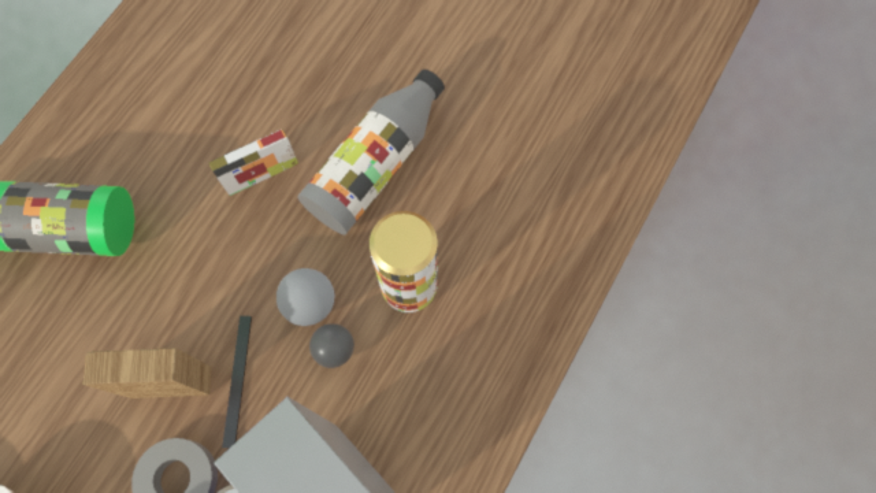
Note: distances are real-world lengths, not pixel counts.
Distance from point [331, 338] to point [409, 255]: 5 inches
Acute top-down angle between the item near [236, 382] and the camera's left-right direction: 87°
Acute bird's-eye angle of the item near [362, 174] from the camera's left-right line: 54°
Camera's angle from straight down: 18°
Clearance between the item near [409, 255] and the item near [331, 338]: 2 inches
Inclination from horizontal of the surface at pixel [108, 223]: 88°
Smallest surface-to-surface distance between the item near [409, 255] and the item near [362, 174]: 2 inches
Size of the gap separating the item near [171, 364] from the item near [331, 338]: 4 inches
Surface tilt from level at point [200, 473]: 0°
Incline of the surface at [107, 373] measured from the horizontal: 0°
